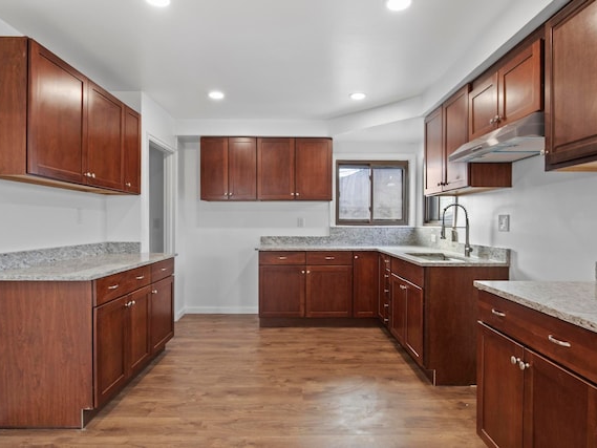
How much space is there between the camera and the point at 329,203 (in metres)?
4.61

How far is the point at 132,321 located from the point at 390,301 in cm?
230

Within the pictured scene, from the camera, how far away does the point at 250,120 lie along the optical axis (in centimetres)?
430

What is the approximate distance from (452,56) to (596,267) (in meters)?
1.67

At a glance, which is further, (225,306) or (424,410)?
(225,306)

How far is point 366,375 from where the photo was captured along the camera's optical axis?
9.17 feet

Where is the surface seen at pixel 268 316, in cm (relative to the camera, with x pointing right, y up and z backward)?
(-34, -104, -406)

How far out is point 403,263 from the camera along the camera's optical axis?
3151 mm

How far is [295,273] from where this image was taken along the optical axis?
4052mm

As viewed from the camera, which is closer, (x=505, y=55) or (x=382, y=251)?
(x=505, y=55)

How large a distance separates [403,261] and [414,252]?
1.67ft

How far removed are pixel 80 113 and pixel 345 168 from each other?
3.14 m

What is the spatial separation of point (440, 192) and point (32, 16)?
3.11m

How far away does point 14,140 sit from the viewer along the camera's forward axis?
2012 millimetres

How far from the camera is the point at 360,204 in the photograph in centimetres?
477

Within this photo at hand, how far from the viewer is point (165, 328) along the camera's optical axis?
127 inches

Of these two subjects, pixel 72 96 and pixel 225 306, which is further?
pixel 225 306

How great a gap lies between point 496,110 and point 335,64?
1200 mm

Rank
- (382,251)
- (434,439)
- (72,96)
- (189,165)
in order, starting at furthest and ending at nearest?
(189,165)
(382,251)
(72,96)
(434,439)

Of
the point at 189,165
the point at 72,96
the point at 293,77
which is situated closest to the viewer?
the point at 72,96

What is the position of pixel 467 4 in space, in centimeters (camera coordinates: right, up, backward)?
(92, 120, -196)

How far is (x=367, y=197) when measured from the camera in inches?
188

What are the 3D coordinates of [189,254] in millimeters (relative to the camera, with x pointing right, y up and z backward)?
(-1405, -392, -4680)
